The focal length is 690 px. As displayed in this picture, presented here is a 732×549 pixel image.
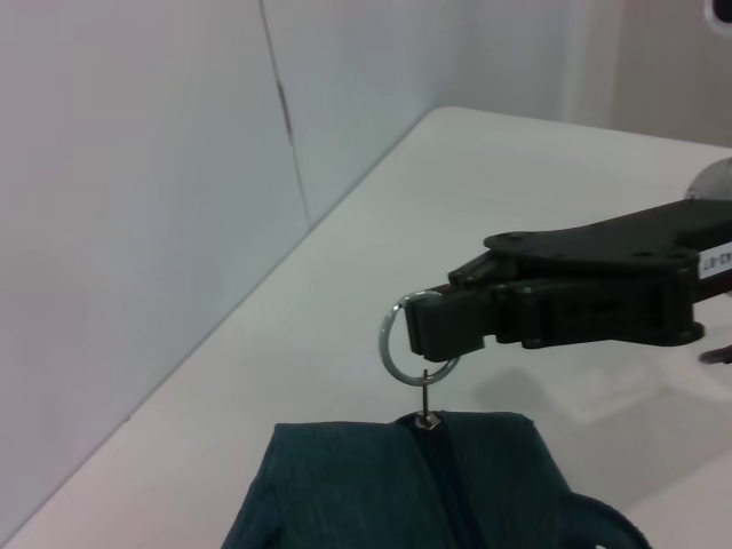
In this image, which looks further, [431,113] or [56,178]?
[431,113]

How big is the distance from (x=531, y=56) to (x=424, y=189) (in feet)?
1.381

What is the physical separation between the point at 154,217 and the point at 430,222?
0.259 meters

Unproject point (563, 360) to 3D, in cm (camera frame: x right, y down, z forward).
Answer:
(14.3, 5.8, 49.0)

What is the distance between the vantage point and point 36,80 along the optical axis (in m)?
0.367

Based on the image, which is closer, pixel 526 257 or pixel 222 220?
pixel 526 257

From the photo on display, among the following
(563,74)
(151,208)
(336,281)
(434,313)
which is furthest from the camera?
(563,74)

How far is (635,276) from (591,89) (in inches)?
44.37

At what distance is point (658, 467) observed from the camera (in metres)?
0.419

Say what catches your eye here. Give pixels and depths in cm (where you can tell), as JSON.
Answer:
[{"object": "blue bag", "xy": [343, 493]}, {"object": "white panelled wall", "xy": [136, 172], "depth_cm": 44.2}]

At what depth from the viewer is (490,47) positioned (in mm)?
852

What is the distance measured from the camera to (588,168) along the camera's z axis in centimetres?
66.3

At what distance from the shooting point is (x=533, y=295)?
0.277m

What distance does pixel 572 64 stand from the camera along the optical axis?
1.144 metres

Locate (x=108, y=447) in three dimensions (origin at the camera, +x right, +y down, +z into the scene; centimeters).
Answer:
(-17.1, 11.6, 48.0)

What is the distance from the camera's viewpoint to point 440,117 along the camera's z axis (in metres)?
0.763

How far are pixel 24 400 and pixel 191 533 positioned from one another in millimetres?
128

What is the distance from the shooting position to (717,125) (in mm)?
1308
